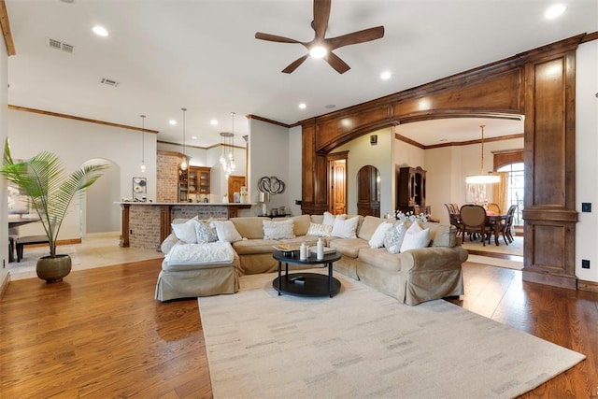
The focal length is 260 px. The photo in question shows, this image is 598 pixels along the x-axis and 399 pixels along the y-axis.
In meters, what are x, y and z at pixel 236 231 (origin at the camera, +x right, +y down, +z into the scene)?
(-1.05, 0.54, 4.48)

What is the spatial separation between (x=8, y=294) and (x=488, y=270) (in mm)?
6765

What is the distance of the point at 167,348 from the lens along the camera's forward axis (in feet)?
6.97

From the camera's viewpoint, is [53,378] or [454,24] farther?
[454,24]

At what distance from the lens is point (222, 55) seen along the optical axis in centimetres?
379

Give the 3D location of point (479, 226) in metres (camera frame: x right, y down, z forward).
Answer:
(4.49, 0.67, 6.57)

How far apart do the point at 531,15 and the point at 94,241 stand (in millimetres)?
9675

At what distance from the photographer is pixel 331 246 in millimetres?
4359

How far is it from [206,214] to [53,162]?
3103 mm

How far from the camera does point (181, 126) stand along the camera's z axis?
7754 mm

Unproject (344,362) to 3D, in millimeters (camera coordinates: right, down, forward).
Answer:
(331, 1188, 1932)

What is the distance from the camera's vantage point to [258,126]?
679 cm

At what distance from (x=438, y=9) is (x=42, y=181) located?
5.28m

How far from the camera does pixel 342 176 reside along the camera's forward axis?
344 inches

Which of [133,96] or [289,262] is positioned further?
[133,96]

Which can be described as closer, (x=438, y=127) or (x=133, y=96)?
(x=133, y=96)

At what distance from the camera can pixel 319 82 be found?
15.3ft

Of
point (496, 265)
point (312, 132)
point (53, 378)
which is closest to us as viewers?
point (53, 378)

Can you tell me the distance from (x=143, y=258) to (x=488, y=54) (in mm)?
6789

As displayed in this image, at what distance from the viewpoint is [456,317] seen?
2.66 m

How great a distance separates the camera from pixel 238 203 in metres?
6.54

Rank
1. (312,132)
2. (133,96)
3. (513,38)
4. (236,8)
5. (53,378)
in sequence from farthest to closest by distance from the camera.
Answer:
1. (312,132)
2. (133,96)
3. (513,38)
4. (236,8)
5. (53,378)

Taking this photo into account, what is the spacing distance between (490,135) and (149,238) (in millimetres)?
10367
